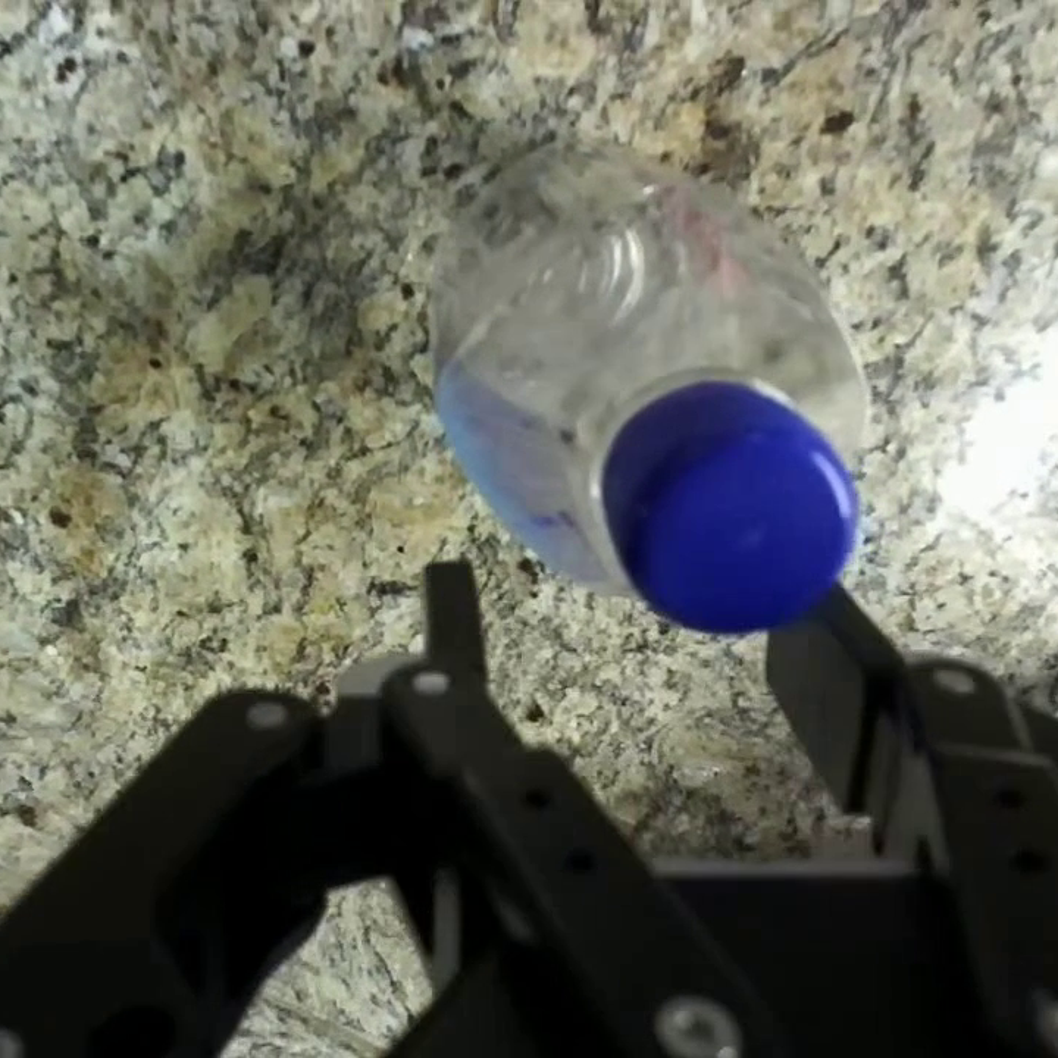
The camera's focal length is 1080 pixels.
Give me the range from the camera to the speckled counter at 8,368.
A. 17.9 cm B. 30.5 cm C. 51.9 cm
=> B. 30.5 cm
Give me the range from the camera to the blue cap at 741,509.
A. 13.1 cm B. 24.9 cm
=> A. 13.1 cm
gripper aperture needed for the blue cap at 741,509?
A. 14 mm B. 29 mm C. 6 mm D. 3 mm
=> B. 29 mm
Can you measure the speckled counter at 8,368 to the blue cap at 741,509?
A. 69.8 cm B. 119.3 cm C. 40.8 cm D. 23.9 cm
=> D. 23.9 cm
